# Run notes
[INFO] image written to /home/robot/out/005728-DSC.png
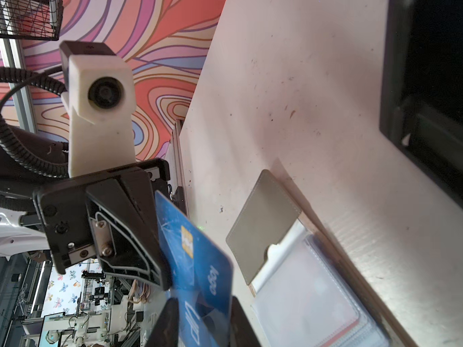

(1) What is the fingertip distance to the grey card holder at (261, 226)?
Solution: Roughly 6.0 inches.
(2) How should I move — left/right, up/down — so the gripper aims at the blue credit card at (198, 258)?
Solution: Left by 0.0 inches / up by 0.9 inches.
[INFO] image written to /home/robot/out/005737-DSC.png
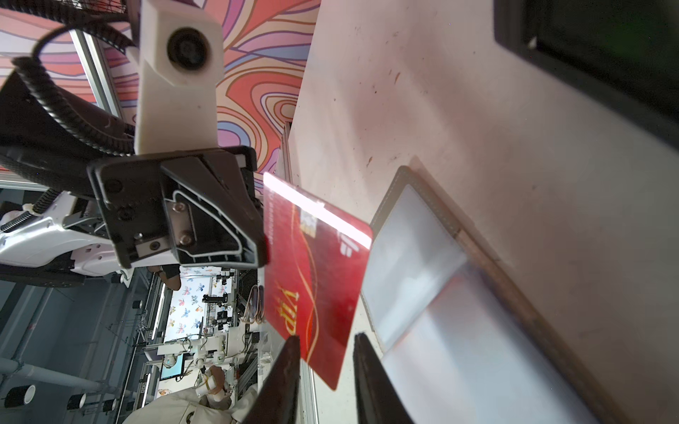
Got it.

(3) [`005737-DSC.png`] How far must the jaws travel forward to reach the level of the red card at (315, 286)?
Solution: Roughly 0.6 inches.
